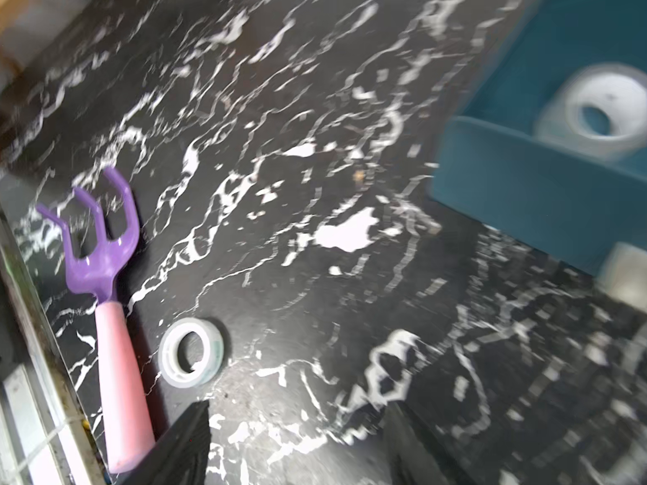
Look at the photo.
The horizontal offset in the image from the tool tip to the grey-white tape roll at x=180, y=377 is 76 mm left.
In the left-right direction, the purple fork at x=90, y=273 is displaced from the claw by 165 mm left.
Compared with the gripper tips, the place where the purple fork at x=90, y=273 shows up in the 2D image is higher.
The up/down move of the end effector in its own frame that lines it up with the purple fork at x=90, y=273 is 24 mm down.
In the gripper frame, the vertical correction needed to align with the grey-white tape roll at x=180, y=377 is 58 mm down.
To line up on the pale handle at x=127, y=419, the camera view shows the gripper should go down.
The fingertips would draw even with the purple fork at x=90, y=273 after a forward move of 129 mm.
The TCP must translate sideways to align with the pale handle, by 105 mm left.
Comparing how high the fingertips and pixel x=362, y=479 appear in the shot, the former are higher.
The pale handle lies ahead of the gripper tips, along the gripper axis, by 47 mm.
